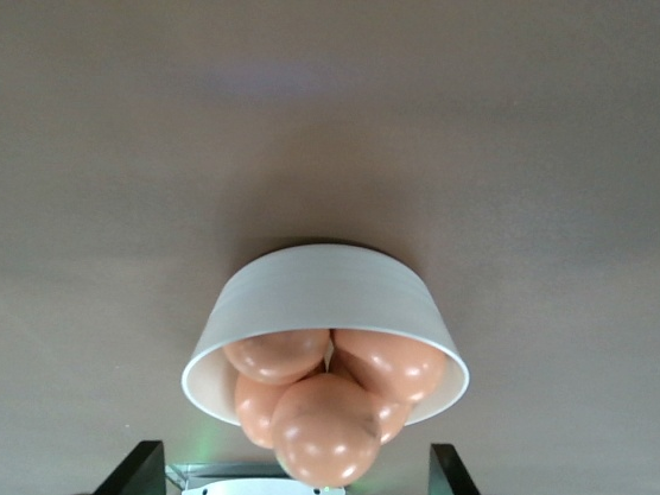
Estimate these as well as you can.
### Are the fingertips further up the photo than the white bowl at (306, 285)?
No.

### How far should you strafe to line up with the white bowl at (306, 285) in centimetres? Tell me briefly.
Roughly 0.2 centimetres right.

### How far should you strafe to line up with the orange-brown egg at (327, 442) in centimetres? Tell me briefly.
Roughly 0.9 centimetres right.

